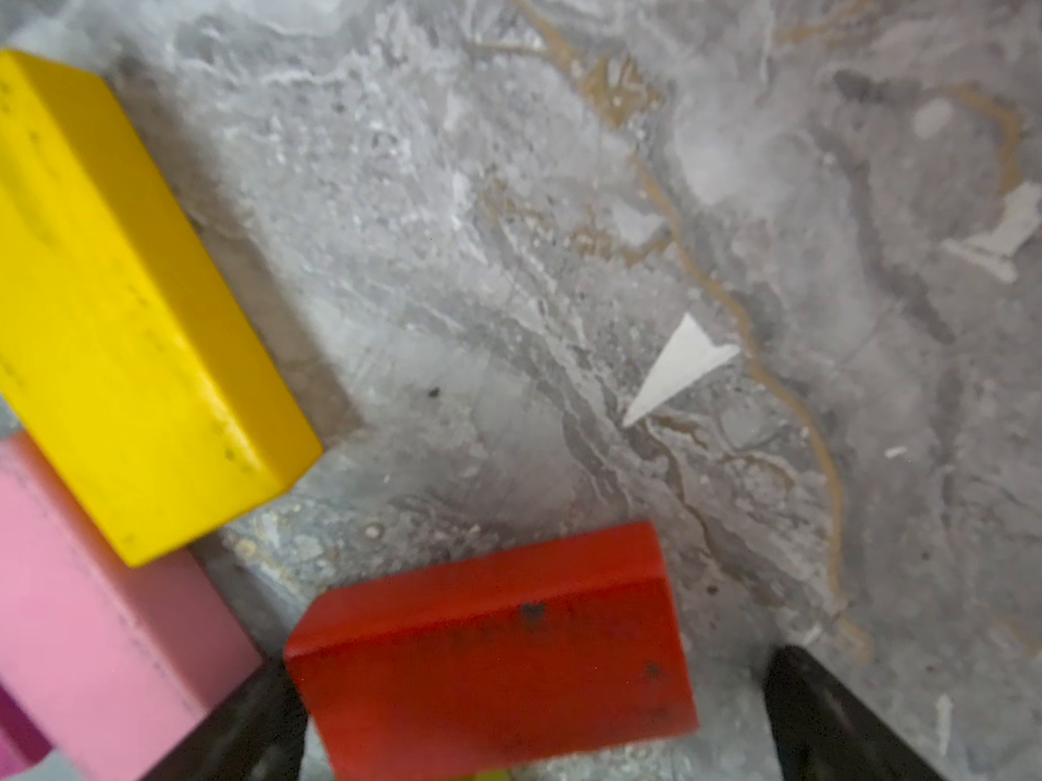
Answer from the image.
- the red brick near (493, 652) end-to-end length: 5.9 centimetres
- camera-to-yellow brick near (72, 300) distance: 6.9 centimetres
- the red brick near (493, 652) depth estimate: 7.9 centimetres
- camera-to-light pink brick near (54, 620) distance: 8.1 centimetres
